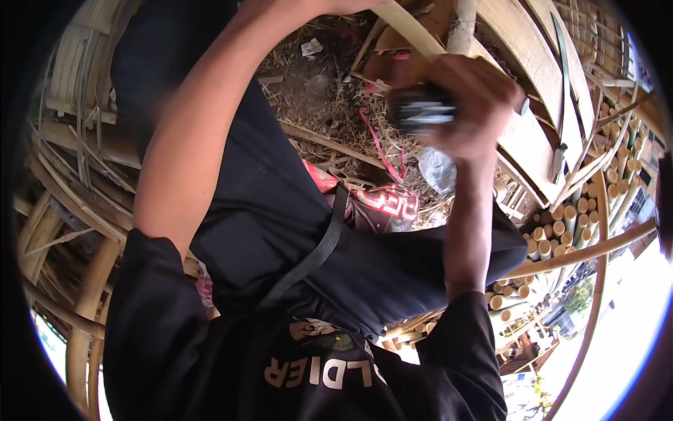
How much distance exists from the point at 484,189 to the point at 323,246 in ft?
0.66

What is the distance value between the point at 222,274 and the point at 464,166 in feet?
1.03

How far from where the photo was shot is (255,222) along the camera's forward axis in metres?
0.23

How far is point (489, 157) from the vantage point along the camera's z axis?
0.525 feet

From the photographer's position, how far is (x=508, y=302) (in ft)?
3.84

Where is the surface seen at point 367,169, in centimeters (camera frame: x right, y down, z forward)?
(6.9, -11.2, 64.1)

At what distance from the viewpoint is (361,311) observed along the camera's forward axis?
34.6 centimetres

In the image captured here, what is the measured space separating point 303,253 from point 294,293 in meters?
0.08

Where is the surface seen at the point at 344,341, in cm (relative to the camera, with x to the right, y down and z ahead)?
(0.0, 14.2, 19.6)

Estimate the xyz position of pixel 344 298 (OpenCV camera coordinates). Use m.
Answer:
(0.001, 0.144, 0.320)

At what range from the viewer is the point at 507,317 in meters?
0.96

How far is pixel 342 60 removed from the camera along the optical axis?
444mm

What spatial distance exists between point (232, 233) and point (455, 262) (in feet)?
0.99

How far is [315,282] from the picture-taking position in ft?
0.94

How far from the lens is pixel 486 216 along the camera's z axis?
8.68 inches

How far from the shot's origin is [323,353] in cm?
16.9
